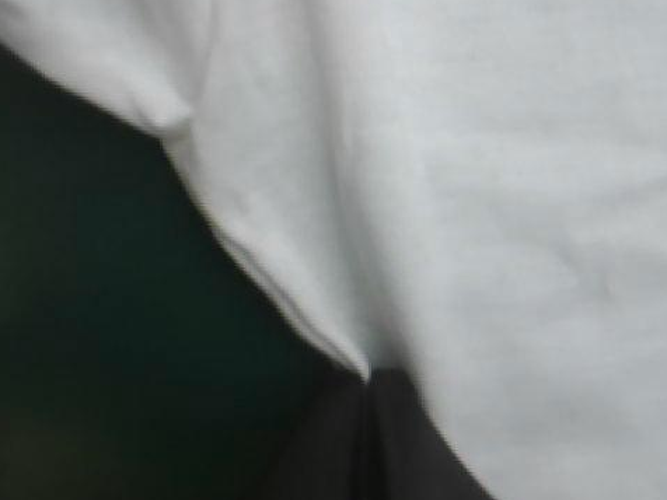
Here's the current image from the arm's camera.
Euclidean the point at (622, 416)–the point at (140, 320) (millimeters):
89
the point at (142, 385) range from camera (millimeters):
118
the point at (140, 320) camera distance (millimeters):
115
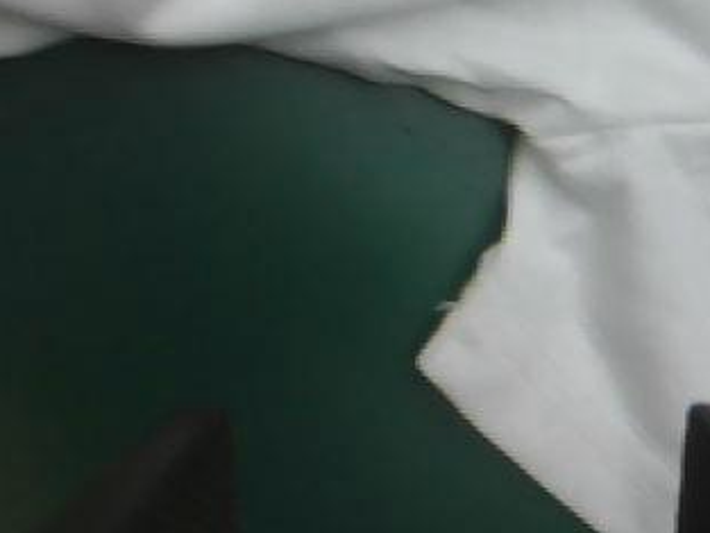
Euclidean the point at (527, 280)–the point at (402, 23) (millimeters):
61
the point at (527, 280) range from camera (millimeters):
238
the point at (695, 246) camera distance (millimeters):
229
